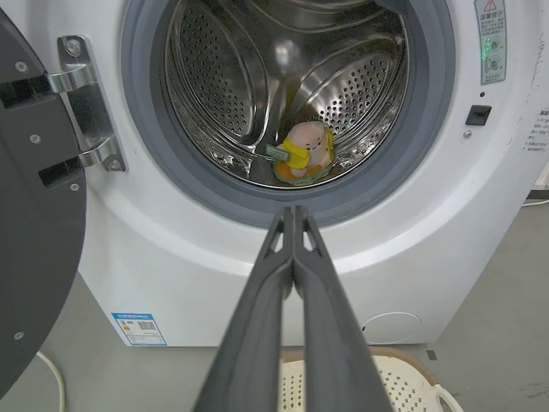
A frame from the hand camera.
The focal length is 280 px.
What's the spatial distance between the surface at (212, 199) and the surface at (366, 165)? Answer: about 22.1 centimetres
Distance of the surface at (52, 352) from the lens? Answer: about 58.3 centimetres
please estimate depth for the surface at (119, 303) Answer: about 47.9 centimetres
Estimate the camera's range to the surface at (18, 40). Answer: about 23.2 centimetres
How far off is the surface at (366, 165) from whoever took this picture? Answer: about 40.1 centimetres
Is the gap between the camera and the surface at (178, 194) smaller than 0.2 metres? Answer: no
